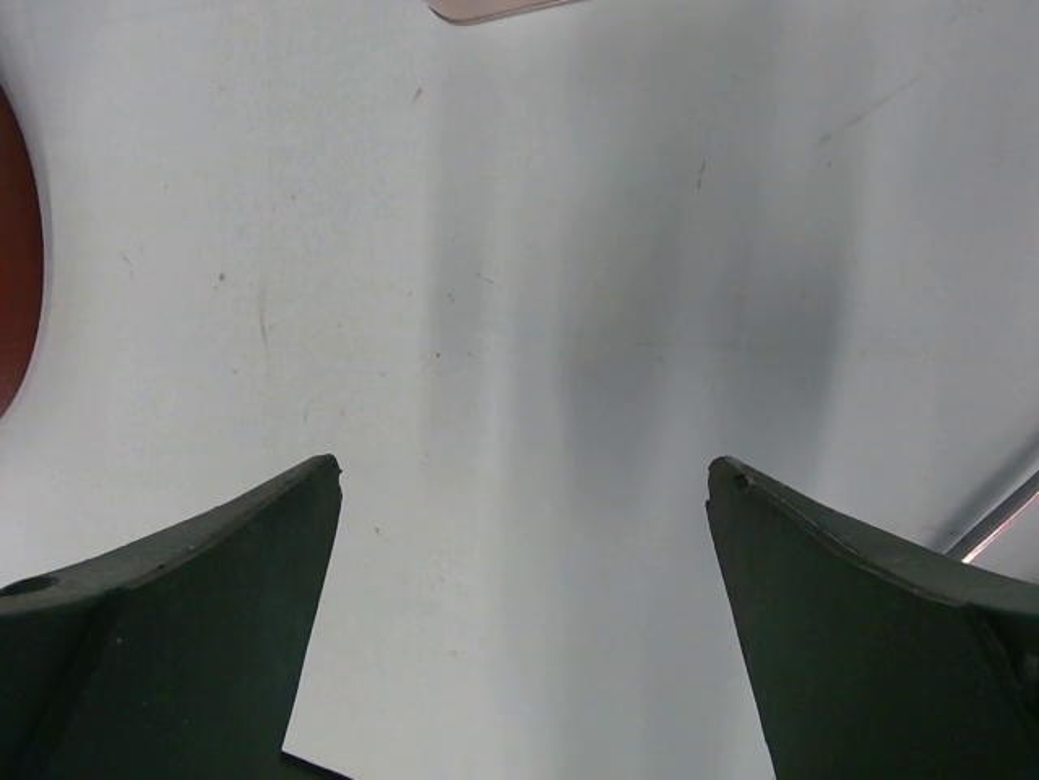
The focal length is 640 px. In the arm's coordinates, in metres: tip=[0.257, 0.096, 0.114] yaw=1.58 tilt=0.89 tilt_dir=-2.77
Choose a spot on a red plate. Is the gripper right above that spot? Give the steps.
Red plate: at (20, 203)
Going straight down, the gripper lands at: (628, 420)
Error right in the image: about -0.331 m
Error up in the image: about 0.107 m
Image right, in the arm's axes = (cos(yaw), sin(yaw)) = (cos(1.58), sin(1.58)) = (-0.009, 1.000)
Image up, in the arm's axes = (-sin(yaw), cos(yaw)) = (-1.000, -0.009)
Move = error right * image right + error up * image up = -0.331 * (-0.009, 1.000) + 0.107 * (-1.000, -0.009) = (-0.104, -0.332) m
New position = tip + move = (0.257, 0.096) + (-0.104, -0.332) = (0.153, -0.236) m
Distance to move = sqrt((-0.104)^2 + (-0.332)^2) = 0.348 m
Lined up (within 0.02 m)? 0.348 >= 0.02, so no
